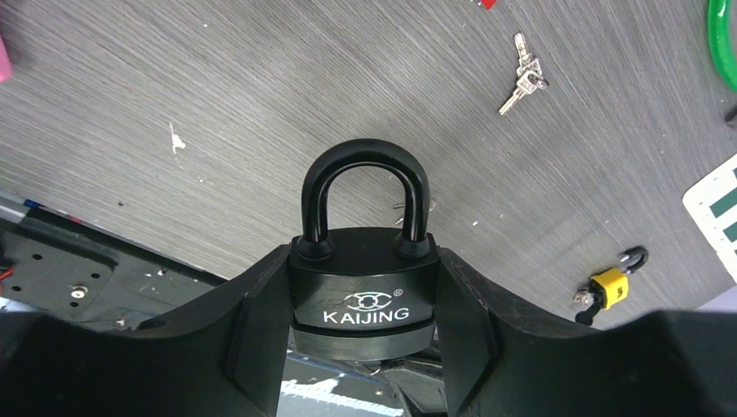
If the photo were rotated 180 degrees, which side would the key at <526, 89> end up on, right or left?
left
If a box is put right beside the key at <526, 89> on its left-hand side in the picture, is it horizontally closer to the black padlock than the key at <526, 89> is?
yes
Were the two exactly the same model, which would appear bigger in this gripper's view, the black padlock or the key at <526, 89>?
the black padlock
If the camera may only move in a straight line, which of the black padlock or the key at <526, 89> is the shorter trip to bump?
the black padlock
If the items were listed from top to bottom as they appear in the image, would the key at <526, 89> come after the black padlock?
no
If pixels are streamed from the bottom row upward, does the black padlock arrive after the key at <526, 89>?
no
